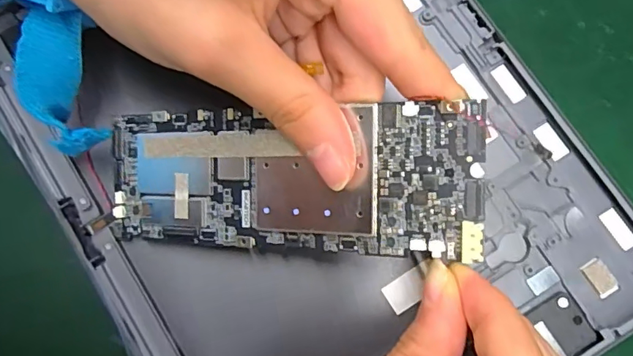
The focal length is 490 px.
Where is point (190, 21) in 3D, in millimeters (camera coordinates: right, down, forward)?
(-30, -38, 117)

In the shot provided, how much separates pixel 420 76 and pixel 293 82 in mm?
34

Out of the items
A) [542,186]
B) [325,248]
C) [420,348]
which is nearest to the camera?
[420,348]

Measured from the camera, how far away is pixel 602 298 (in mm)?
164

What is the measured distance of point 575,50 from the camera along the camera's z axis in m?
0.205

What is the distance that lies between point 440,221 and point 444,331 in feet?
0.098

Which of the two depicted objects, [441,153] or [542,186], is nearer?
[441,153]

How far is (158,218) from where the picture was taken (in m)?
0.167

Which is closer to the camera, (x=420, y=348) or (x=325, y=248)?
(x=420, y=348)

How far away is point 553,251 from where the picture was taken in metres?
0.166

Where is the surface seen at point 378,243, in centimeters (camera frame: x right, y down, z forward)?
(1.8, 1.9, 14.3)

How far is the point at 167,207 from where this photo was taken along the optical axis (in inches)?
6.56

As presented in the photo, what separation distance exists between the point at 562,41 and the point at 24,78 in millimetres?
205

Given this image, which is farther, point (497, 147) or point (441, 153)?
point (497, 147)

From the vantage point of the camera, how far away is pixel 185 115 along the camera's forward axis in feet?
0.537

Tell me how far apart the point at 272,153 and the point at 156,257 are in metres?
0.066

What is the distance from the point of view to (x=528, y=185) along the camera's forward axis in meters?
0.170

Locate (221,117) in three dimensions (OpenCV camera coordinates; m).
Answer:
(-0.031, -0.020, 0.159)

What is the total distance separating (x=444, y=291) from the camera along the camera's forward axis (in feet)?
0.432

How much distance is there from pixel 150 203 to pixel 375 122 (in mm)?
83

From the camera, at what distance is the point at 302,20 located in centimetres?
14.2

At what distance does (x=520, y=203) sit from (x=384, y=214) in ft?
0.191

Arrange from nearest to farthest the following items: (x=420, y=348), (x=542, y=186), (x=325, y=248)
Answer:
(x=420, y=348), (x=325, y=248), (x=542, y=186)
